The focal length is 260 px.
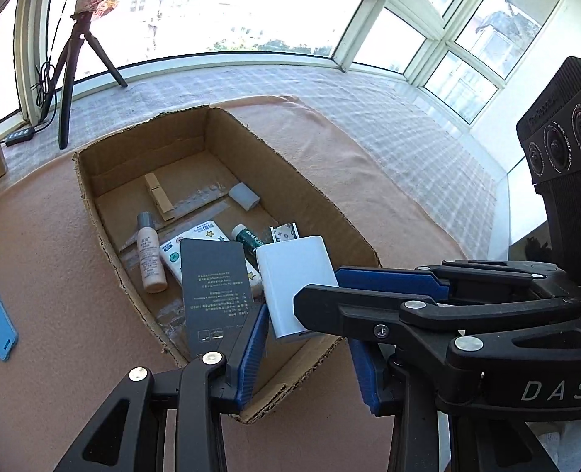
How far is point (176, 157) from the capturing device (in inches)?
10.58

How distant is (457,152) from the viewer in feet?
2.307

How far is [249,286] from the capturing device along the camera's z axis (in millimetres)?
180

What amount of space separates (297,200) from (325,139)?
0.693 ft

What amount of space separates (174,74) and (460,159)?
83.5 cm

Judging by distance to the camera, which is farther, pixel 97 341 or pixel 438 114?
pixel 438 114

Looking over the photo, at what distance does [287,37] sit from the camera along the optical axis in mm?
563

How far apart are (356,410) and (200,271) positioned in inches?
6.99

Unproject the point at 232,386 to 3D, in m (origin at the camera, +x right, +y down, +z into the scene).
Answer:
(-0.019, 0.047, 0.069)

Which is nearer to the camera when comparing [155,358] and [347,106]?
[155,358]

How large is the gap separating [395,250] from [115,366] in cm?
33.0

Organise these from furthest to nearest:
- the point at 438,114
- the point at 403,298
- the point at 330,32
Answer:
the point at 438,114, the point at 330,32, the point at 403,298

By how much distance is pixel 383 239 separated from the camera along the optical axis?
31.4 centimetres

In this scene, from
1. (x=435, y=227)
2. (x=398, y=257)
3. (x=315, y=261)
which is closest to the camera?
(x=315, y=261)

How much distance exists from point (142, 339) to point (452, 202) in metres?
0.570

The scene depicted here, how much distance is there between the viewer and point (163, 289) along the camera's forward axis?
0.604 ft

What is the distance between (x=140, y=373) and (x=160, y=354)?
4.80 inches

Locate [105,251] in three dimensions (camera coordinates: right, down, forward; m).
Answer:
(-0.120, 0.009, 0.132)

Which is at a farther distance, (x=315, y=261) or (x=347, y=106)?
(x=347, y=106)

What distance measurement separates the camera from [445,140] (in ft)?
2.354

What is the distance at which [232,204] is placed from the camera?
0.864ft

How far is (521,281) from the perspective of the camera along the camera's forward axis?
7.9 cm

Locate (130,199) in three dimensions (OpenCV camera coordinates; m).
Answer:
(-0.166, -0.038, 0.224)
